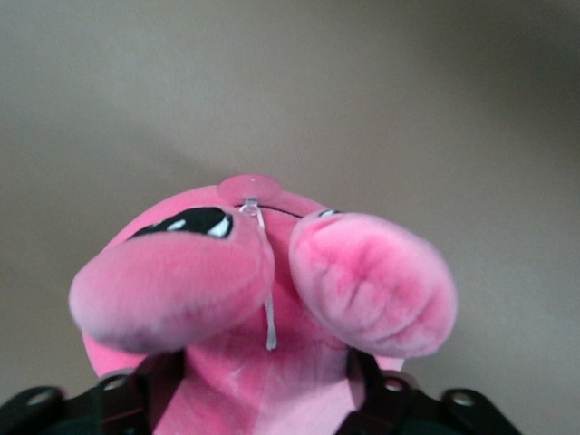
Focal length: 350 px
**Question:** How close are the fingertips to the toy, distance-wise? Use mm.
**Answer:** 51 millimetres

